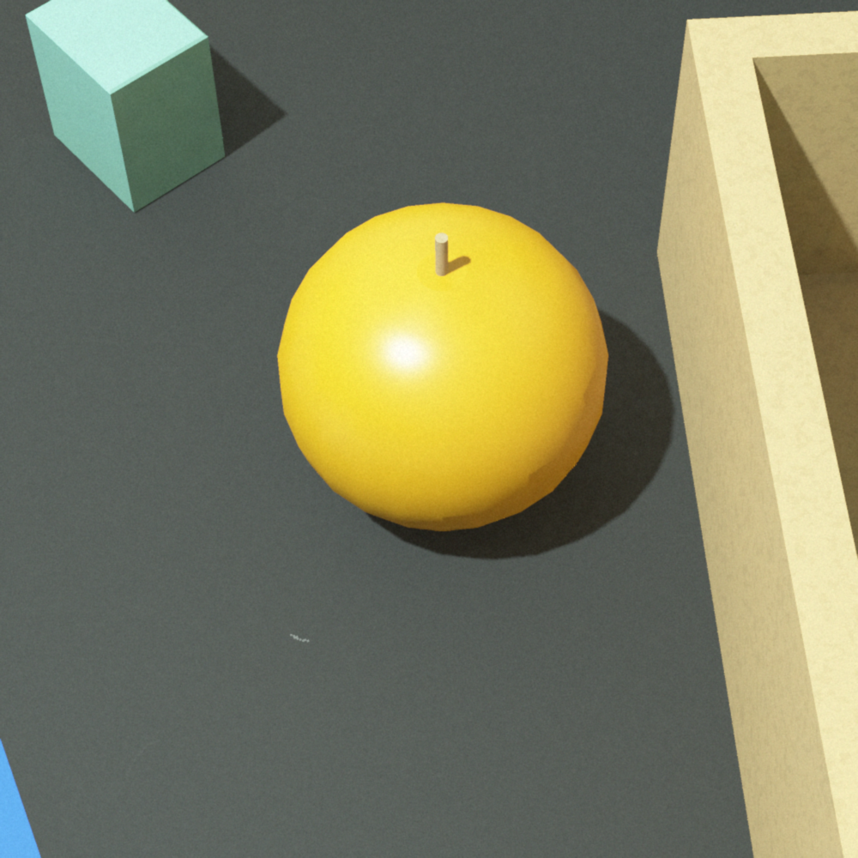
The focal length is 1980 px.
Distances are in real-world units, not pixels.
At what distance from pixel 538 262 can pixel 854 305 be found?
3.90 inches

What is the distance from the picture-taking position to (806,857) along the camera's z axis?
1.100ft

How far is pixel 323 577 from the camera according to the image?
423mm

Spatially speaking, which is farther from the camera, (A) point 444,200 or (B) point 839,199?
(A) point 444,200

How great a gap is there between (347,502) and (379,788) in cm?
6.8

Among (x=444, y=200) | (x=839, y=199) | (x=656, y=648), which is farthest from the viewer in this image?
(x=444, y=200)

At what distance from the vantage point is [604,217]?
1.573 feet

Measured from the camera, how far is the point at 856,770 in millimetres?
315

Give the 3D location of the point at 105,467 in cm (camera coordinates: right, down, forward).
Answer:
(-7.2, 0.8, 44.0)

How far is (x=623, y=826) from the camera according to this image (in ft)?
1.280

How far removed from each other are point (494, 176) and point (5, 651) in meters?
0.168

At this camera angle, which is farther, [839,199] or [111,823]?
[839,199]

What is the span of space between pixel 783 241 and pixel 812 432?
0.044 m

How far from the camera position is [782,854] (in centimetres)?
35.7

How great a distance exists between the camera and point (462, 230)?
39.7cm

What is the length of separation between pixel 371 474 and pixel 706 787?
91mm

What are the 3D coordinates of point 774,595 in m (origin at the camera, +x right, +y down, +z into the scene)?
(0.061, 0.030, 0.351)

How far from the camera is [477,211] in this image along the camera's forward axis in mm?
405

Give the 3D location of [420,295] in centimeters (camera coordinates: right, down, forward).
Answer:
(-0.2, -2.6, 38.6)

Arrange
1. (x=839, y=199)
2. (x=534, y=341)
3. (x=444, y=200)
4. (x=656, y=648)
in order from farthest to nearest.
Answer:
(x=444, y=200) > (x=839, y=199) > (x=656, y=648) > (x=534, y=341)

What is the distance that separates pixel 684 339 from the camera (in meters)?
0.439

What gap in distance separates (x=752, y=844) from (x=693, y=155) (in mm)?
140

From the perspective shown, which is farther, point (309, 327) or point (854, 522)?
point (854, 522)
